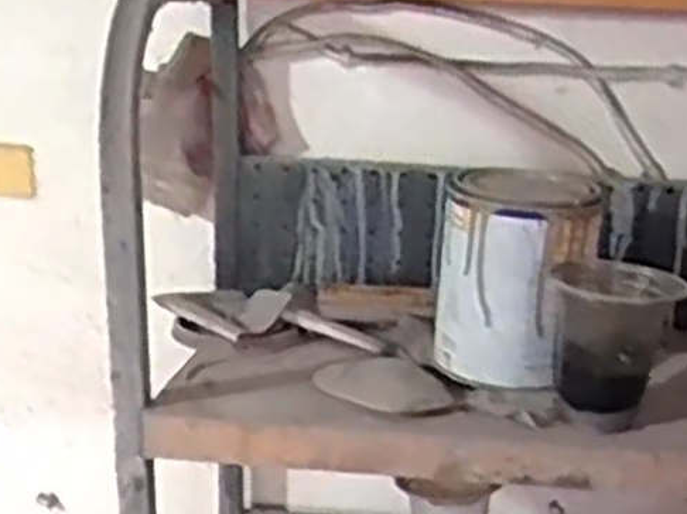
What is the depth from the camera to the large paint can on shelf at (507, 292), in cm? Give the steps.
Edge pixels: (517, 169), (517, 388)
True size across the line of sight ~ 15.1 cm
Apparent size = 388 - 169 = 219 px
Focal length ~ 1080 px
Distance from the camera = focal length * true size / apparent size = 1080 * 15.1 / 219 = 74.5 cm
